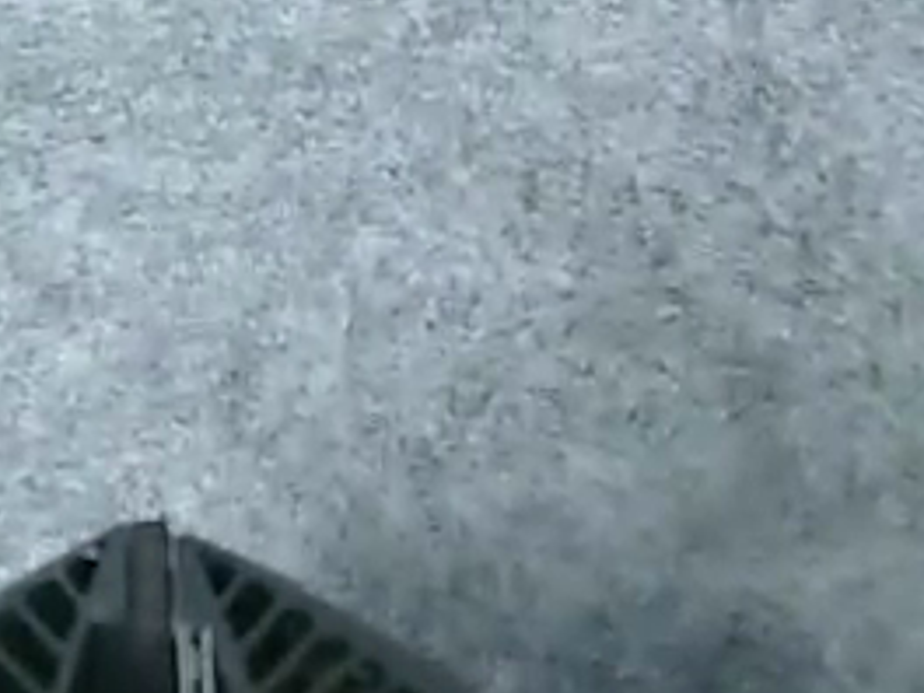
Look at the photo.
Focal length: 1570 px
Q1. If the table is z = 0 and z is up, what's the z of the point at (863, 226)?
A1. Its height is 0.000 metres.

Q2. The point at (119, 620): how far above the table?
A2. Its height is 0.056 metres.

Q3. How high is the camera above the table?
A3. The camera is at 0.169 metres.

